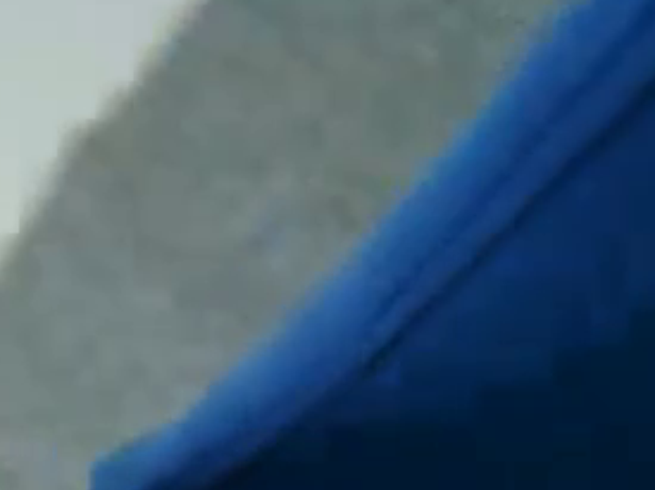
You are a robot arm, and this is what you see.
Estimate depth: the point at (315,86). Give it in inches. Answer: 18.1 inches.
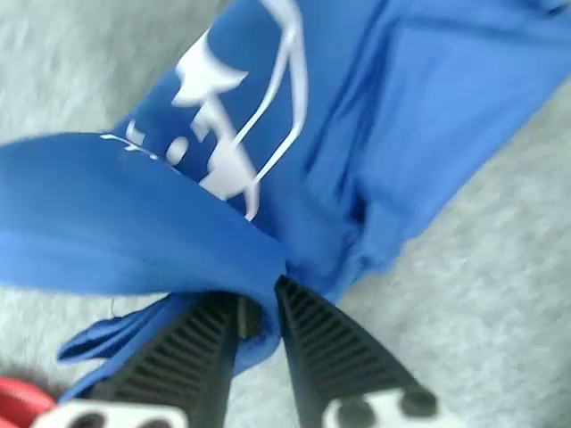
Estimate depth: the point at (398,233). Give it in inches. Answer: 7.9 inches.
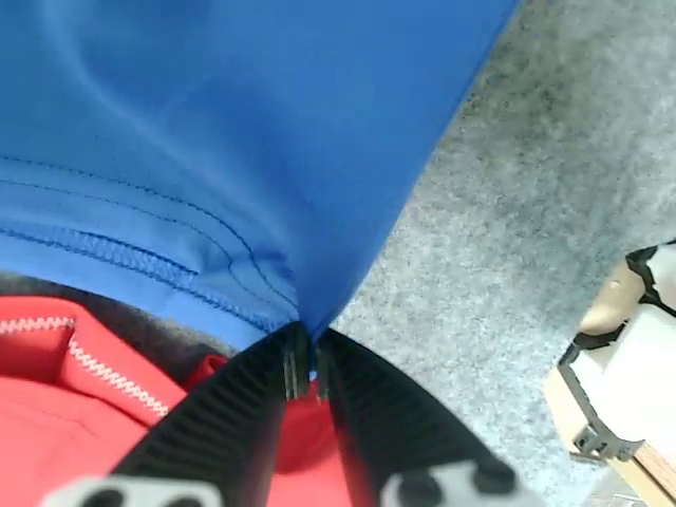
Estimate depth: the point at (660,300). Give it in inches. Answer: 8.4 inches.
